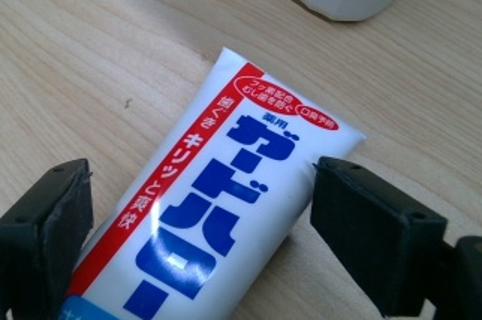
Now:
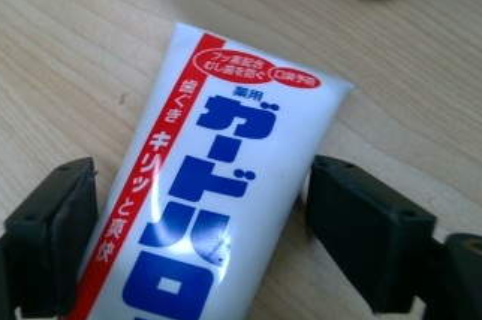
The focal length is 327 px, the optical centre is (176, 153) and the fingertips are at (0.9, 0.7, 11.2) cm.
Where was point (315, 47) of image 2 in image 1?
[295, 63]
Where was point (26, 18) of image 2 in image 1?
[45, 36]
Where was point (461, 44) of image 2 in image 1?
[420, 62]
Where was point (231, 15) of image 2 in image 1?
[222, 36]
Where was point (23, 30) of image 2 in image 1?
[42, 45]
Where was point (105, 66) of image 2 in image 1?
[113, 76]
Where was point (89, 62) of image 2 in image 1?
[98, 72]
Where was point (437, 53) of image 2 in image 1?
[400, 69]
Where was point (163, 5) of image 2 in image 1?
[164, 27]
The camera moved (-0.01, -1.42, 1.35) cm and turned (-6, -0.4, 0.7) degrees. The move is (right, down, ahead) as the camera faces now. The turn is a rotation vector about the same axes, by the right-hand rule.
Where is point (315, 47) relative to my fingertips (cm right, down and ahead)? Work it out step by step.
In image 1: (295, 63)
Lens distortion: small
With the camera's turn undone = (295, 63) rotated by (6, 0.4, -0.7) degrees = (301, 23)
Disparity in y = 23 − 47 = -24 px
Pixels from centre = 23 − 153 = -130 px
Depth = (focal length × move down − pixels from centre × move ahead) ÷ disparity = (327 × (-1.42) − (-130) × 1.35) ÷ (-24) = (-464.34 − (-175.5)) ÷ (-24) = -288.84 ÷ (-24) = 12.0 cm
Right of the camera = (x − centre x) × depth ÷ focal length = (315 − 176) × 12.0 ÷ 327 = 5.1 cm
Down from the camera = (y − centre y) × depth ÷ focal length = (47 − 153) × 12.0 ÷ 327 = -3.9 cm
Offset = (right, down, depth) − fingertips = (5.1, -3.9, 12.0) − (0.9, 0.7, 11.2) = (4.2, -4.6, 0.8) cm
Is that point where the fingertips would close? no
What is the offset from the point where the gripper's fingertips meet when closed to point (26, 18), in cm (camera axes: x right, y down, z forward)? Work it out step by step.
In image 1: (45, 36)
Lens distortion: small
With the camera's turn undone = (45, 36) rotated by (6, 0.4, -0.7) degrees = (40, -2)
Disparity in y = -2 − 18 = -20 px
Pixels from centre = -2 − 153 = -155 px
Depth = (focal length × move down − pixels from centre × move ahead) ÷ disparity = (327 × (-1.42) − (-155) × 1.35) ÷ (-20) = (-464.34 − (-209.25)) ÷ (-20) = -255.09 ÷ (-20) = 12.8 cm
Right of the camera = (x − centre x) × depth ÷ focal length = (26 − 176) × 12.8 ÷ 327 = -5.9 cm
Down from the camera = (y − centre y) × depth ÷ focal length = (18 − 153) × 12.8 ÷ 327 = -5.3 cm
Offset = (right, down, depth) − fingertips = (-5.9, -5.3, 12.8) − (0.9, 0.7, 11.2) = (-6.8, -6.0, 1.6) cm
Is that point where the fingertips would close? no
